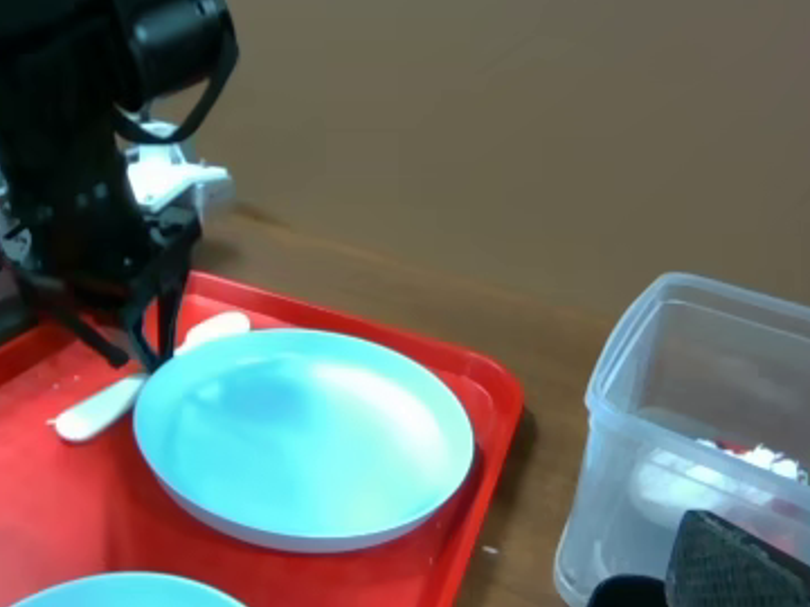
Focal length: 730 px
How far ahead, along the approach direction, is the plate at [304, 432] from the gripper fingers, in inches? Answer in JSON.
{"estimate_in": 10.6}
